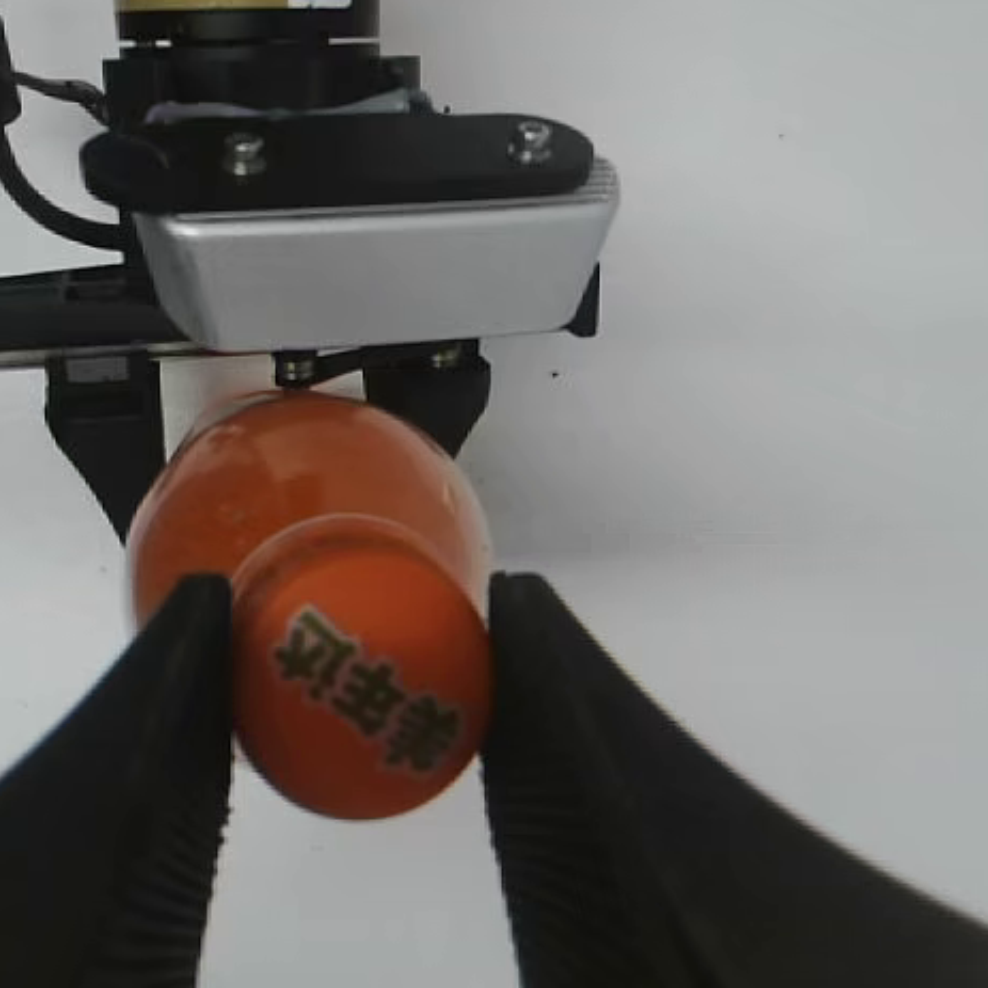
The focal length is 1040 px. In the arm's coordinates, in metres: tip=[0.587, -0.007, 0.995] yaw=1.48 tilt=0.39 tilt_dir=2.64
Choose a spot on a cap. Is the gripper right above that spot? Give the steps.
Cap: at (359, 696)
Spot straight below the gripper: (363, 658)
Offset right in the image: about -0.003 m
Offset up in the image: about 0.000 m
Image right, in the arm's axes = (cos(yaw), sin(yaw)) = (cos(1.48), sin(1.48)) = (0.091, 0.996)
Image up, in the arm's axes = (-sin(yaw), cos(yaw)) = (-0.996, 0.091)
Move = offset right * image right + offset up * image up = -0.003 * (0.091, 0.996) + 0.000 * (-0.996, 0.091) = (0.000, -0.003) m
Target = tip + move = (0.587, -0.007) + (0.000, -0.003) = (0.587, -0.010) m
Distance to move = sqrt(0.000^2 + (-0.003)^2) = 0.003 m
Lined up (within 0.02 m)? 0.003 < 0.02, so yes
